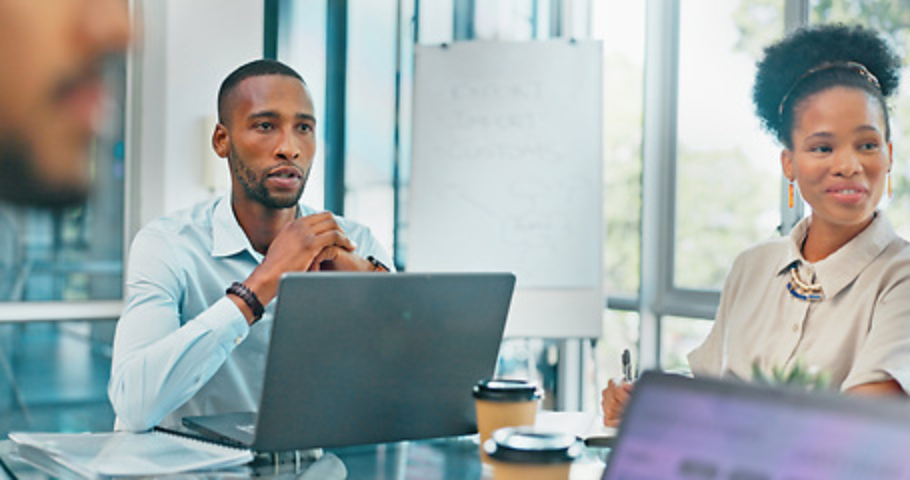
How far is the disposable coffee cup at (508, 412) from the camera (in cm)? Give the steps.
Opposite edges: (486, 380), (486, 460)
Physical size parallel to the image plane ~ 10.4 cm
Size in the image = 460 - 380 = 80 px
Focal length ~ 1010 px
Distance from the camera = focal length * physical size / size in the image = 1010 * 10.4 / 80 = 131.3 cm
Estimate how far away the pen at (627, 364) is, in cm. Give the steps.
Opposite edges: (625, 348), (627, 382)
Physical size parallel to the image plane ~ 5.3 cm
Size in the image = sqrt((627 - 625)**2 + (382 - 348)**2) = 34 px
Distance from the camera = focal length * physical size / size in the image = 1010 * 5.3 / 34 = 157.4 cm
